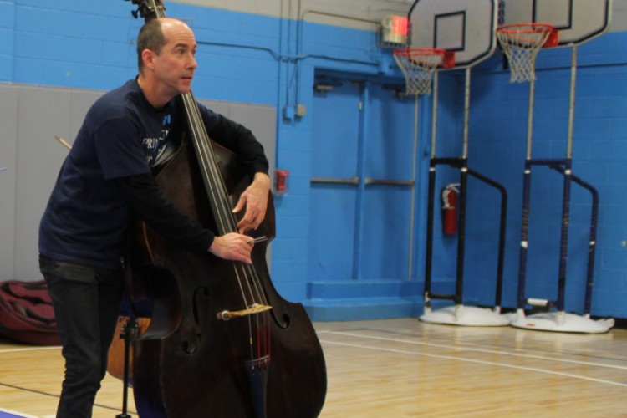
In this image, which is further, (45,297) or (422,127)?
(422,127)

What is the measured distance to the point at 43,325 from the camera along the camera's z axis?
1030 centimetres

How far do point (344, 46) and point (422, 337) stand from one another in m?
2.75

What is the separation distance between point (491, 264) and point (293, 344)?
9.94m

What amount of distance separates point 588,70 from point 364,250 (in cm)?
228

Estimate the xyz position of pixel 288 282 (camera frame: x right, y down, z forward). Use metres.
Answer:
(-0.19, 0.53, 13.45)

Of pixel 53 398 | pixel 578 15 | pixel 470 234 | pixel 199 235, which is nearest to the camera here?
pixel 199 235

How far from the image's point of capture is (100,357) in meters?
4.78

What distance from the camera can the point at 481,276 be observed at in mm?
15301

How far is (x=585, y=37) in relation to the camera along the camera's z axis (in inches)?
509

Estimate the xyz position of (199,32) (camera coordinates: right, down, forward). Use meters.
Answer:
(-0.77, -1.20, 12.52)

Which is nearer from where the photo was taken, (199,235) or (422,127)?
(199,235)

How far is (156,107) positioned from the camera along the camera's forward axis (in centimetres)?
497

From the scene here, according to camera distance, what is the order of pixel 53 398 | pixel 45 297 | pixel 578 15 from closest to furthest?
pixel 53 398, pixel 45 297, pixel 578 15

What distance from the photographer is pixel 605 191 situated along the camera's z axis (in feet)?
45.7

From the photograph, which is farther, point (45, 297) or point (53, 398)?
point (45, 297)

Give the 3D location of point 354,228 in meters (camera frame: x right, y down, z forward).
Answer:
(0.32, 0.15, 14.60)

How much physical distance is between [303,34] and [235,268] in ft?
28.1

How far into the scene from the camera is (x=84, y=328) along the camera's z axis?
4644 millimetres

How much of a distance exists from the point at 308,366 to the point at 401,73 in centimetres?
939

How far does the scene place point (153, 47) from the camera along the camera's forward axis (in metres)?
4.80

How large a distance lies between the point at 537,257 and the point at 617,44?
6.36 ft

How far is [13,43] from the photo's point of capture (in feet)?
36.1
